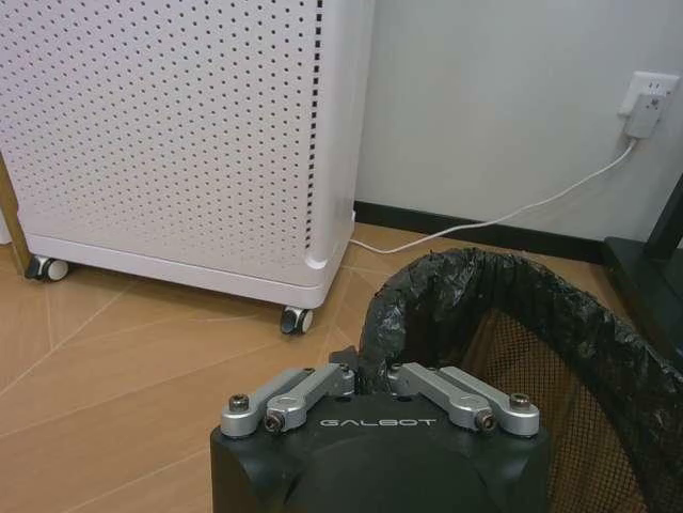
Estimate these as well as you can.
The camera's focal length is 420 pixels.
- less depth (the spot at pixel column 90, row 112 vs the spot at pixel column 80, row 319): The spot at pixel column 90, row 112
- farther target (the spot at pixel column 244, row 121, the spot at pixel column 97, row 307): The spot at pixel column 97, row 307
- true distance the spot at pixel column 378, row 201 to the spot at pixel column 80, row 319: 71.4 cm
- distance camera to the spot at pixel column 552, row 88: 89.0 cm
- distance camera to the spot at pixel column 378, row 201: 110.4 cm
